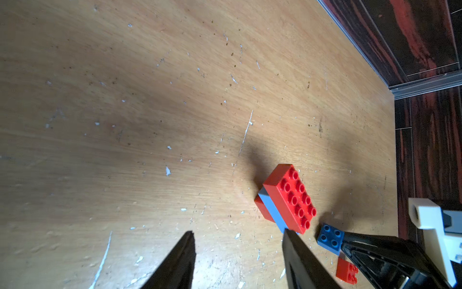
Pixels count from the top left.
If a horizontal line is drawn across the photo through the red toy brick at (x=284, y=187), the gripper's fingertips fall below it.
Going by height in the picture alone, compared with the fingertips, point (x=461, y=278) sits lower.
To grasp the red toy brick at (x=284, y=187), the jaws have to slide right.
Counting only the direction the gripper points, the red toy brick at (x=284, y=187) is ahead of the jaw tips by 2.3 inches.
